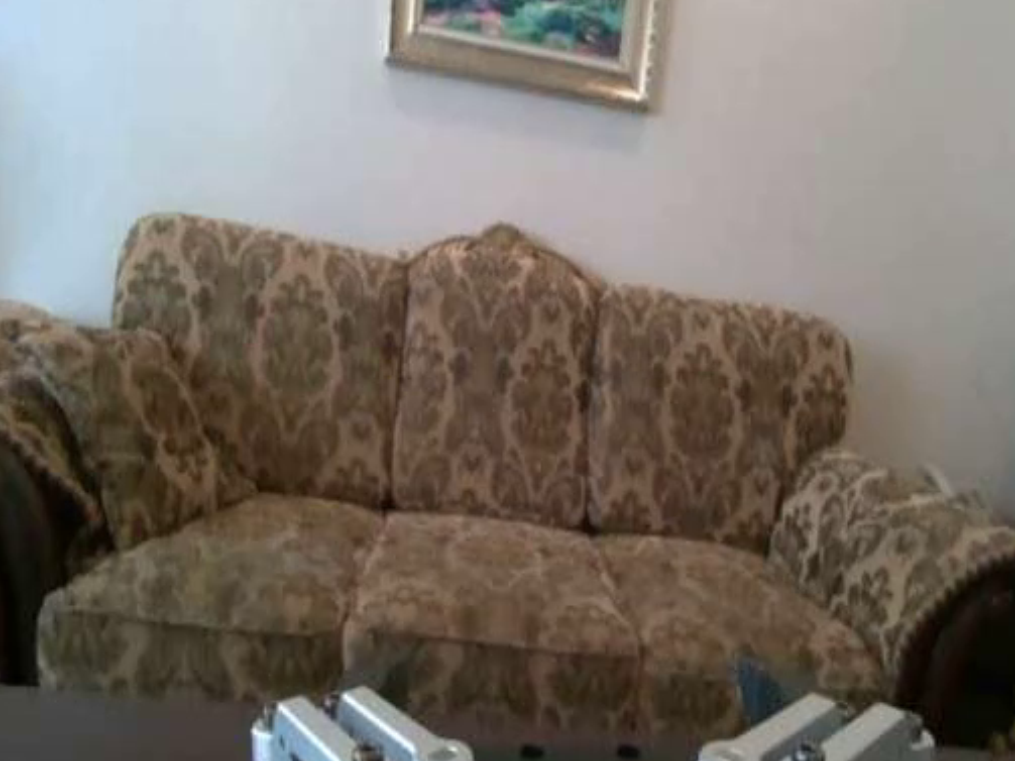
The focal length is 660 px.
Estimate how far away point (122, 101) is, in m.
1.87
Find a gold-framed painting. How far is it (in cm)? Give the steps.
Position in the image: (572, 29)
Opposite edges: (392, 17), (658, 35)
Size in pixels = √((658 - 392)² + (35 - 17)²) = 267 px
Physical size ≈ 78.0 cm
Distance from the camera = focal length × physical size / size in pixels = 660 × 78.0 / 267 = 192.8 cm
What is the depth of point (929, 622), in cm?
125.4
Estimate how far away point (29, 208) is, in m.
1.90
